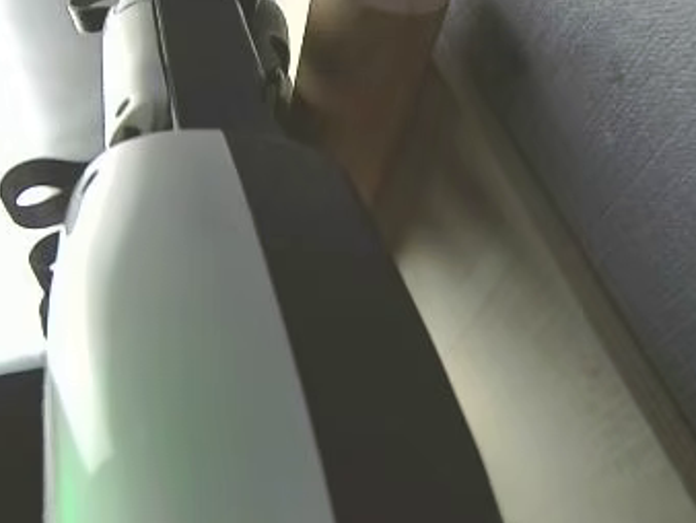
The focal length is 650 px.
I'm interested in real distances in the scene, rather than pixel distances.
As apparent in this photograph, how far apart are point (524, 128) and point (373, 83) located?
32mm

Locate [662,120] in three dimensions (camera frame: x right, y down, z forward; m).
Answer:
(0.047, -0.021, 0.097)

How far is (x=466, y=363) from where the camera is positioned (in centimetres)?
15.3

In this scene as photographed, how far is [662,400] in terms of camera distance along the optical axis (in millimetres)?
105

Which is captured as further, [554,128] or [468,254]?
[468,254]

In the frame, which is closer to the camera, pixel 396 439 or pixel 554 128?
pixel 396 439

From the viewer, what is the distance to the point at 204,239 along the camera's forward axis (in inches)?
2.60

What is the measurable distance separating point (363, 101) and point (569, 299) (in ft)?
0.171

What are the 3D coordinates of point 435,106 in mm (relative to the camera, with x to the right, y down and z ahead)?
(20, -35, 145)

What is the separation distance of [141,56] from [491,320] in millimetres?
87

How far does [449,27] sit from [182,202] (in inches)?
3.80

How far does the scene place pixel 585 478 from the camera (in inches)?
4.75

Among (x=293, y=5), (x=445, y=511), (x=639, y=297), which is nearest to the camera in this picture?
(x=445, y=511)

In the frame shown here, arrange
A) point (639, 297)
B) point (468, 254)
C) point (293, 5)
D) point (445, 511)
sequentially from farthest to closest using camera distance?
point (293, 5)
point (468, 254)
point (639, 297)
point (445, 511)

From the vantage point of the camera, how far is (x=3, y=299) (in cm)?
47.9

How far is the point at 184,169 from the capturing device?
7.2cm

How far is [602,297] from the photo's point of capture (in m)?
0.114

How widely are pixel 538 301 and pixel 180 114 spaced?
2.92 inches

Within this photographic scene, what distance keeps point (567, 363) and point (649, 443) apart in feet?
0.067

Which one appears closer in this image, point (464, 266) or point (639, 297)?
point (639, 297)

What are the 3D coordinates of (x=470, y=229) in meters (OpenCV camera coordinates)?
(0.027, -0.007, 0.142)

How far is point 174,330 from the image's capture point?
61mm

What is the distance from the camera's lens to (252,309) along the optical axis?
6.2 centimetres
